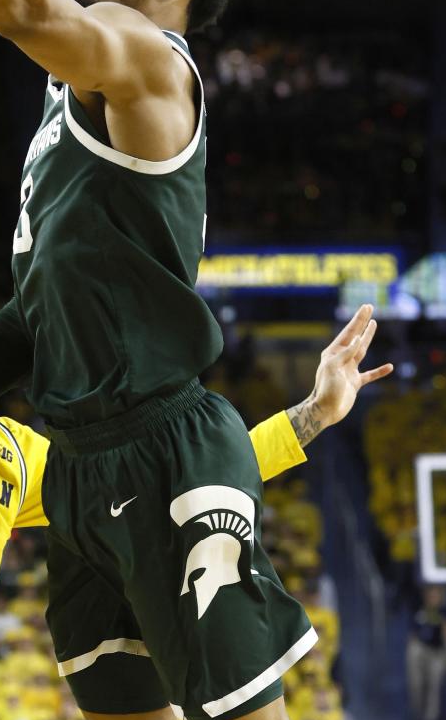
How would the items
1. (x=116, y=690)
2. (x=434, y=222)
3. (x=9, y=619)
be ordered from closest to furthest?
(x=116, y=690) < (x=9, y=619) < (x=434, y=222)

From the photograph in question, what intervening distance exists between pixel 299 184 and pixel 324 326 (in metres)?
2.55

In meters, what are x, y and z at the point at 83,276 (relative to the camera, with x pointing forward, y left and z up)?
(3.80, 0.30, 0.18)

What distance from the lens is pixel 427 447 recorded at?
17210 millimetres

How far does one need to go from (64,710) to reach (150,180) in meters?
10.6

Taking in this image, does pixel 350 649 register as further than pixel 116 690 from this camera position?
Yes

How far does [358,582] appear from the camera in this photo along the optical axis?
16.3 metres

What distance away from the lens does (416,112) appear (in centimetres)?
2242

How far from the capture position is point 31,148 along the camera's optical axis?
4153 mm

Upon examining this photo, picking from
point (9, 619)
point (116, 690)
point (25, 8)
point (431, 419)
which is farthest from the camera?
point (431, 419)

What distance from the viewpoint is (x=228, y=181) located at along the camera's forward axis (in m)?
21.5

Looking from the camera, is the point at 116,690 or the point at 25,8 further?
the point at 116,690

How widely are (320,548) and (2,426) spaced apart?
12.1 m

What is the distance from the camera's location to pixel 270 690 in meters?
3.73

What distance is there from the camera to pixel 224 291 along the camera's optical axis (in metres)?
21.0

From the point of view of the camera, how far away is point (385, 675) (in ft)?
51.0

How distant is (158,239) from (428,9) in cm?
1971

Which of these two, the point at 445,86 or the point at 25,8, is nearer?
the point at 25,8

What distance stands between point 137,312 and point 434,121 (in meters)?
19.2

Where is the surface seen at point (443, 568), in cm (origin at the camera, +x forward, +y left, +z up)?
(1346, -168, -159)

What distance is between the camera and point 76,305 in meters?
3.82

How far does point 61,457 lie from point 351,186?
58.6ft

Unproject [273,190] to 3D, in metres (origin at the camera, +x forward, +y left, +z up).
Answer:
(21.47, -0.62, 2.05)
